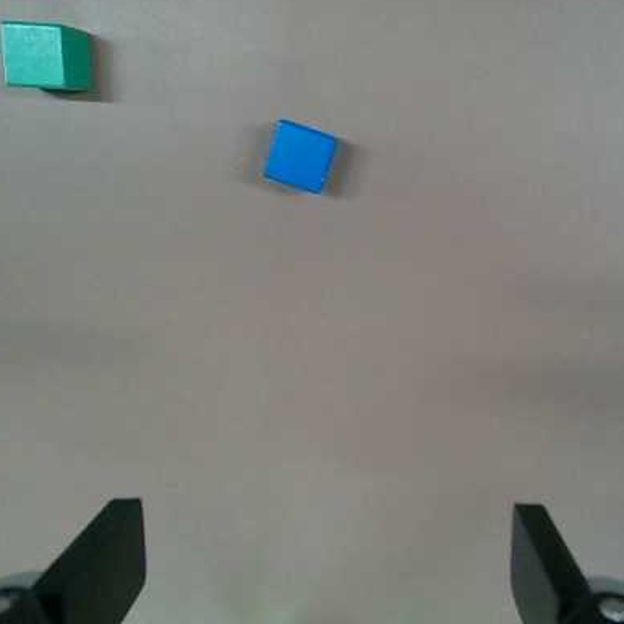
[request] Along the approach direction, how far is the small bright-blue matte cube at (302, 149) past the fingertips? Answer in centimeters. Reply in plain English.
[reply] The forward distance from the fingertips along the gripper's pointing direction to the small bright-blue matte cube at (302, 149) is 37.2 cm.
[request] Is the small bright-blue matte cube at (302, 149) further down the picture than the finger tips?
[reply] No.
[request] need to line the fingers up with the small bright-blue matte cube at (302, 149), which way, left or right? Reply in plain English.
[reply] The small bright-blue matte cube at (302, 149) is positioned to the gripper's left.
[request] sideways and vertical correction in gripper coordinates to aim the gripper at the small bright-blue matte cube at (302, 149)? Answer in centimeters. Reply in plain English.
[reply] In the tool frame, pointing the fingers straight at the small bright-blue matte cube at (302, 149) calls for a shift of 4.7 cm to the left and 13.3 cm up.
